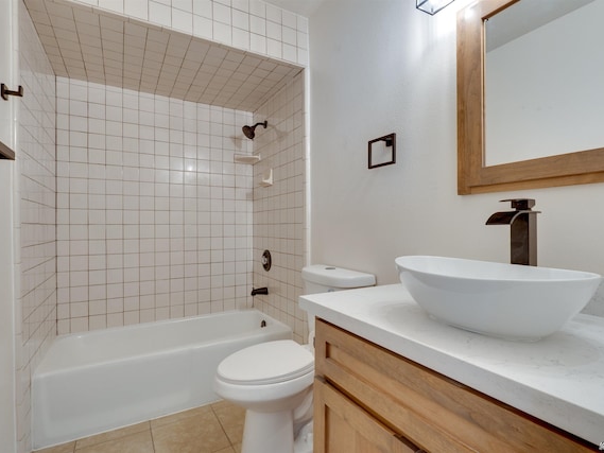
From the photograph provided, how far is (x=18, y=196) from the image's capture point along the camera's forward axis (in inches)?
50.5

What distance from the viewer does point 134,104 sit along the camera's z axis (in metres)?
2.28

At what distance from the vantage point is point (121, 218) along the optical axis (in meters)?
2.24

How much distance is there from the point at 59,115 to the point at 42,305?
4.29 ft

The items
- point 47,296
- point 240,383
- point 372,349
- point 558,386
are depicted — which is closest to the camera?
point 558,386

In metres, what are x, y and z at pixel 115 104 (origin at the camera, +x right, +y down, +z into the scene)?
(-1.41, -0.92, 2.21)

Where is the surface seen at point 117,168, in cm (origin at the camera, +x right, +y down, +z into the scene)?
(-140, -44, 223)

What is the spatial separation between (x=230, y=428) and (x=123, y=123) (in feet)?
7.25

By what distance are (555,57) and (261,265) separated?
85.7 inches

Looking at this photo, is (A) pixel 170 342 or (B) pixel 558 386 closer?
(B) pixel 558 386

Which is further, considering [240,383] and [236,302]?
[236,302]

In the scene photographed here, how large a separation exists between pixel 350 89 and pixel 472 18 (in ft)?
2.18

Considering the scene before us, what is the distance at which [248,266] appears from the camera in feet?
8.98

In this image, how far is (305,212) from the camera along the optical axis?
1970 mm

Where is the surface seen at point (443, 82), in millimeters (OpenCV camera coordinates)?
(528, -542, 1143)

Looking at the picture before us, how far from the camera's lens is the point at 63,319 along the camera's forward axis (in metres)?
2.05

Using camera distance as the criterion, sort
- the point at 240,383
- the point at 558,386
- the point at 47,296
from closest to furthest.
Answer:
the point at 558,386
the point at 240,383
the point at 47,296

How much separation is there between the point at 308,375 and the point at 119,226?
6.01 ft

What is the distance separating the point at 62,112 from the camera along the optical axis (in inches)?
80.8

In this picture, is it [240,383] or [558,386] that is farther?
[240,383]

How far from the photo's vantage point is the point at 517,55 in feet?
3.17

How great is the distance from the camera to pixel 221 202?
2.62 m

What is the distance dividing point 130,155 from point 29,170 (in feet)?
2.84
